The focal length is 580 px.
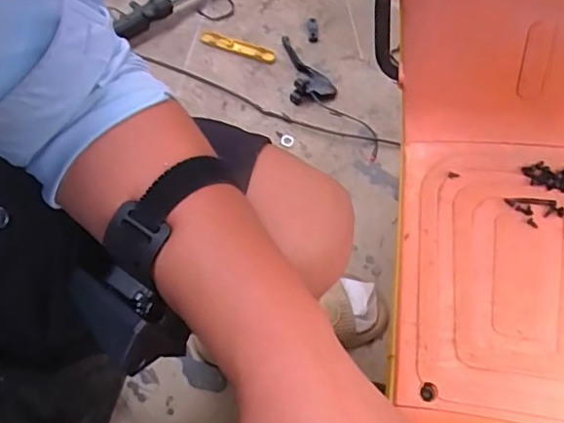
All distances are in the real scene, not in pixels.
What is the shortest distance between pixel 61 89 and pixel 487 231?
519 mm

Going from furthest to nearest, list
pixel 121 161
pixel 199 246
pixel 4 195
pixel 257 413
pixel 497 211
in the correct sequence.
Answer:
1. pixel 497 211
2. pixel 4 195
3. pixel 121 161
4. pixel 199 246
5. pixel 257 413

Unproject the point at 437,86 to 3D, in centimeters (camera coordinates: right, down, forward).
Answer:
(18.5, -14.9, 68.4)

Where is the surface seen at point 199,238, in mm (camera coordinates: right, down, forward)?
(-43, 14, 299)

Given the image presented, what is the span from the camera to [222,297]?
28.5 cm

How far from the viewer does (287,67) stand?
1.018m

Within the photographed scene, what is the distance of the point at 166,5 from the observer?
1.036m

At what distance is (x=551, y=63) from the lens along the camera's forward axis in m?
0.634

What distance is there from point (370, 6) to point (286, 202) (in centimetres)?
74.1

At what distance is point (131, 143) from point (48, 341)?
171mm

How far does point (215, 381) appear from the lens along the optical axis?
85.7 cm

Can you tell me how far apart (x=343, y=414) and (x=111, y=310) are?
142 millimetres

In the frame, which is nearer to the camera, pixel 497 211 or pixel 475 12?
pixel 475 12

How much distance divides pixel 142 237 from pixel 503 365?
0.450 metres

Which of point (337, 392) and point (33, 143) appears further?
point (33, 143)

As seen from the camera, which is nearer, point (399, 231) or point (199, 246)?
point (199, 246)

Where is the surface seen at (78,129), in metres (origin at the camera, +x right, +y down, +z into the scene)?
(-0.118, -0.048, 0.331)

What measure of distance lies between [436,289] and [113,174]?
435mm

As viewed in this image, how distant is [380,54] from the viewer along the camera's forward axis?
0.688 metres

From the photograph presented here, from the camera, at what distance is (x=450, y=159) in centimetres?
71.6

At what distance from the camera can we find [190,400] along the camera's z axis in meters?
0.850

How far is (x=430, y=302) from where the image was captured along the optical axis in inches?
25.70

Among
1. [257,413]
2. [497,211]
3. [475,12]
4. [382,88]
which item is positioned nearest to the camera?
[257,413]
